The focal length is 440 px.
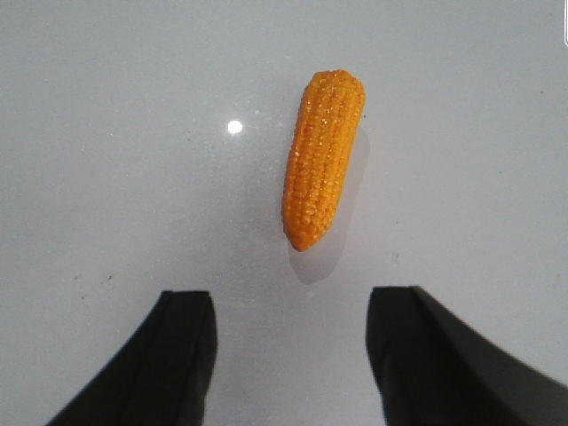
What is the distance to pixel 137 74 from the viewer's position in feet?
1.217

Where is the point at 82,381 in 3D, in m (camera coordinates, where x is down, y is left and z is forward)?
(0.113, 0.126, 0.280)

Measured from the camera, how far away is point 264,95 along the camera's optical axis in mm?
361

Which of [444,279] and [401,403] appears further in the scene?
[444,279]

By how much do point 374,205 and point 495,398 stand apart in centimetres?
25.7

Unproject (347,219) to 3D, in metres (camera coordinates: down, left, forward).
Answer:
(0.012, -0.048, 0.319)

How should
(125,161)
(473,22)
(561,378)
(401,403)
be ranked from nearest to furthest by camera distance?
1. (401,403)
2. (561,378)
3. (125,161)
4. (473,22)

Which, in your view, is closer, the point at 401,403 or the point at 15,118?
the point at 401,403

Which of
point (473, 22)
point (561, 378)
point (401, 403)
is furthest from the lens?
point (473, 22)

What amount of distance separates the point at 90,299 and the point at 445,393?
27.2cm

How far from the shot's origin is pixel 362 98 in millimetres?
318

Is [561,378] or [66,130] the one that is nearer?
[561,378]

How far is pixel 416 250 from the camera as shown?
1.012 ft

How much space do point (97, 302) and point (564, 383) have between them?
1.003 feet

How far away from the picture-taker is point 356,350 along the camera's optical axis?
0.284m

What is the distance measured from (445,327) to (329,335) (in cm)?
20.8

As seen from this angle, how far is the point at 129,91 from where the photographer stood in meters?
0.364

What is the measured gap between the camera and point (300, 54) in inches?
14.84

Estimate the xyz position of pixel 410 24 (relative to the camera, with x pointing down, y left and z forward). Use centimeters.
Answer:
(-15.7, -11.4, 38.7)

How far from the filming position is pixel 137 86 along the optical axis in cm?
36.6

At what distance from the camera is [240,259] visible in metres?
0.308

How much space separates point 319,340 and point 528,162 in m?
0.207

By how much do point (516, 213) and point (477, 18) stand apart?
7.26 inches
